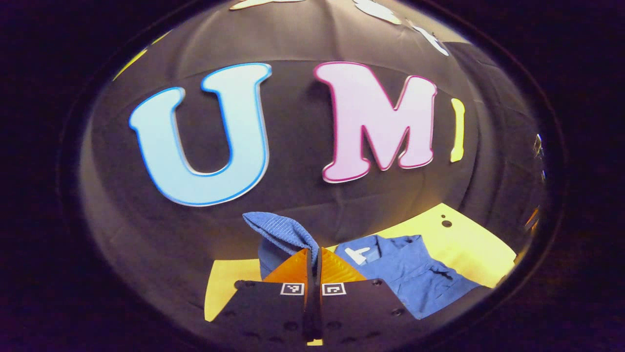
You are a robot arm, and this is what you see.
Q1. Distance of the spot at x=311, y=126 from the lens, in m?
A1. 0.305 m

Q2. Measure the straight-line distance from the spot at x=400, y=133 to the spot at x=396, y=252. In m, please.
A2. 0.453 m

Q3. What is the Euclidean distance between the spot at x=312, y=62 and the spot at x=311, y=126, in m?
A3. 0.166 m

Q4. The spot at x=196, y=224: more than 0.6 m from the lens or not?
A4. no

